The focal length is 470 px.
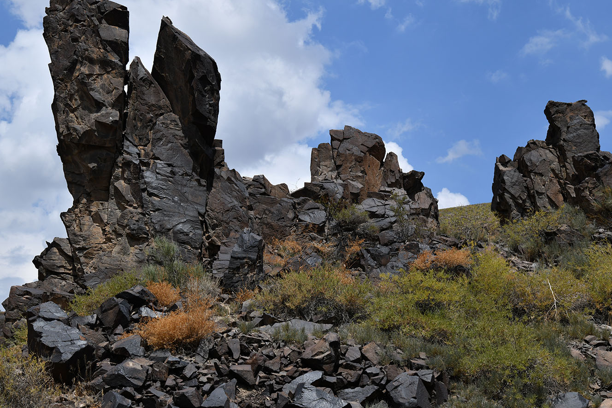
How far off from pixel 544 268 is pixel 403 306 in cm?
637

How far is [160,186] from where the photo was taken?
14.3m

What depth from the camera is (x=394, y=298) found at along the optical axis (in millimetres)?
10274

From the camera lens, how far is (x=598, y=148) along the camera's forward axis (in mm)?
19646

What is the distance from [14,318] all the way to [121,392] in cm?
860

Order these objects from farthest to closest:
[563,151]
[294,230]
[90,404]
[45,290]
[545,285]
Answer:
[563,151]
[294,230]
[45,290]
[545,285]
[90,404]

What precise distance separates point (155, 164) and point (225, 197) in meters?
2.53

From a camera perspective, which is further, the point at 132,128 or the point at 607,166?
the point at 607,166

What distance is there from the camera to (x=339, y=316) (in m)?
10.4

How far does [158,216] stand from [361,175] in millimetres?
10113

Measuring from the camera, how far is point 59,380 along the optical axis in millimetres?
7277

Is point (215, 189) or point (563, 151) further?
point (563, 151)

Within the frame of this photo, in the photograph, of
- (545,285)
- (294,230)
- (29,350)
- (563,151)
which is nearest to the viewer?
(29,350)

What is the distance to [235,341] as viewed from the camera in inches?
326

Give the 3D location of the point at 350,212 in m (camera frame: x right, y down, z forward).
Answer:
(1.66, 0.33, 17.60)

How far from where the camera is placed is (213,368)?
7693 mm

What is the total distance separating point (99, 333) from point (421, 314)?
6393 millimetres

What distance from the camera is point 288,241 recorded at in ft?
52.1

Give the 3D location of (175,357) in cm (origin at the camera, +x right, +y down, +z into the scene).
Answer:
(-222, 261, 777)

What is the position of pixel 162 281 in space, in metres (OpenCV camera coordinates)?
(-3.49, 1.89, 11.16)

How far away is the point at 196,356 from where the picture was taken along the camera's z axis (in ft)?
26.5

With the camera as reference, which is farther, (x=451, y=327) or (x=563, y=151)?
(x=563, y=151)

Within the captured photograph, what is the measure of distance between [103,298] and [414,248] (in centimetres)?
973
